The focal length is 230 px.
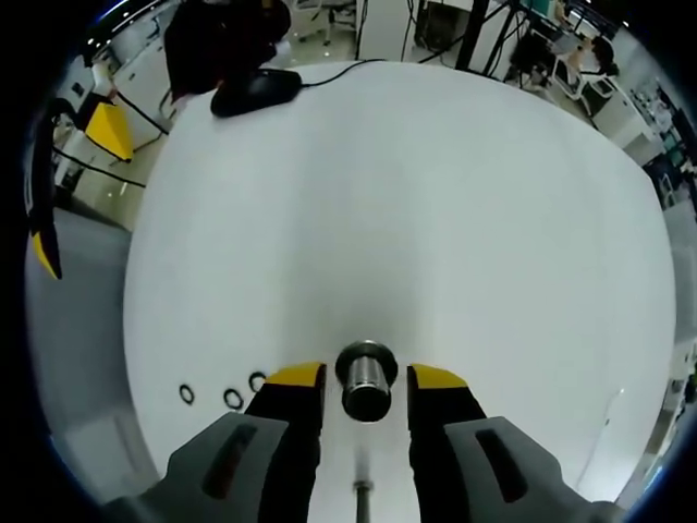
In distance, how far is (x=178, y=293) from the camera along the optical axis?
0.15 meters

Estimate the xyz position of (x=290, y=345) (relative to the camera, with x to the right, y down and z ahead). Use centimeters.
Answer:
(-4.4, 5.2, 14.2)

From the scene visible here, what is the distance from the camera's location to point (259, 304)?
148mm

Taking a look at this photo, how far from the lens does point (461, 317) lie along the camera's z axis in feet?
0.47

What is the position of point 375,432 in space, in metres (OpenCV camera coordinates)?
(0.012, 0.112, 0.128)

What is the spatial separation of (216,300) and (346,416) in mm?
125

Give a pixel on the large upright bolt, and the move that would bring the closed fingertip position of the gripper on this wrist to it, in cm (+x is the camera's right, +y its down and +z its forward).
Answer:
[364, 379], offset (-0.1, -1.7, -4.2)

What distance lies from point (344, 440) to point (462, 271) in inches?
5.66

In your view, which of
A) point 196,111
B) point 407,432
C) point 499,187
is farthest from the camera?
point 196,111

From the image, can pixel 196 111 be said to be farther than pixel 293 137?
Yes

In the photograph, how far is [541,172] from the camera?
0.17 m

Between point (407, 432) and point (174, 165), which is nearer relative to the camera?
point (407, 432)

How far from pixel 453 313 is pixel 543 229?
0.396 feet

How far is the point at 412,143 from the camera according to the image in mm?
172

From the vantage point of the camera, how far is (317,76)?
0.20 meters

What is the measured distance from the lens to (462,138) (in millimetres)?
173

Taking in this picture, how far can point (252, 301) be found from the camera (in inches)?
5.84

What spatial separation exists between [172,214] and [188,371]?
145 millimetres
